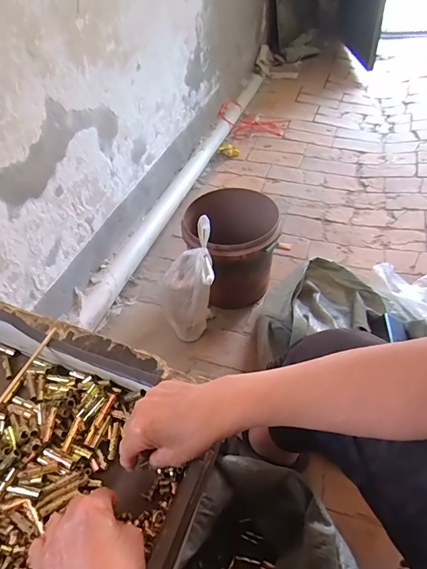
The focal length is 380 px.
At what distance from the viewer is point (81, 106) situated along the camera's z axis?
0.887 meters

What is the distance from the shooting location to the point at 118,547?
299 millimetres

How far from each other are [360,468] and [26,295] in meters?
0.763

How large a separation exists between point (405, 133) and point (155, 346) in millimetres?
1622

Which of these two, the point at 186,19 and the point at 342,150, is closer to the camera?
the point at 186,19

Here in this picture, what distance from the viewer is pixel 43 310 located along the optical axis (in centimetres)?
94.7

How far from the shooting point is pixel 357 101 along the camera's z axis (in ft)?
6.889

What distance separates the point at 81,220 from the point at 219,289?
1.376 feet

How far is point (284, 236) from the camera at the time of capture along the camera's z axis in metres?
1.309

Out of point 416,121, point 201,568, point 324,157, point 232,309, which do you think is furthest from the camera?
point 416,121

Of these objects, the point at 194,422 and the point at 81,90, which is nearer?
the point at 194,422

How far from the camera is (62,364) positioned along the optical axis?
1.666ft

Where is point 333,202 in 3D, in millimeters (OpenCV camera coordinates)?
(465, -321, 1469)

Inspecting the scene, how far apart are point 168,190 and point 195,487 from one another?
1162 millimetres

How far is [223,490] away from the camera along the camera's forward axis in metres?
0.556

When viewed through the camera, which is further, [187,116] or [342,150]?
[342,150]

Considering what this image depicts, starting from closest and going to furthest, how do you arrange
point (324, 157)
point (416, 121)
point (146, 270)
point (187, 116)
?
point (146, 270) → point (187, 116) → point (324, 157) → point (416, 121)

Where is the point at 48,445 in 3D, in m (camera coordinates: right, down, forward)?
(-0.186, 0.181, 0.429)

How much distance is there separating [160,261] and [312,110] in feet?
4.389

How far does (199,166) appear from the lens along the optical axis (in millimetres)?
1576

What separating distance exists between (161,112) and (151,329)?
0.743 metres

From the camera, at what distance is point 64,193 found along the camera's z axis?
917mm

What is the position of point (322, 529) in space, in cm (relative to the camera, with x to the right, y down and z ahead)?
(14.9, 33.5, 53.2)
